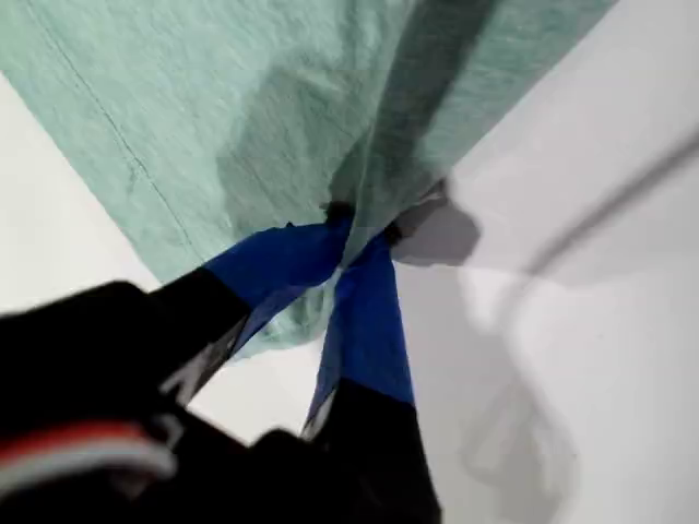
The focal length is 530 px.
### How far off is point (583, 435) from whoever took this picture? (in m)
approx. 0.175 meters

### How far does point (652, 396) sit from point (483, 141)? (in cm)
approx. 9.1 centimeters

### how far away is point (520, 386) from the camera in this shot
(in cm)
approx. 17.3 centimeters

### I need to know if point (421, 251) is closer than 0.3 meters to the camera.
yep

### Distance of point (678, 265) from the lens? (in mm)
approx. 131 millimeters

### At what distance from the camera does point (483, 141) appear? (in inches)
approx. 5.2 inches

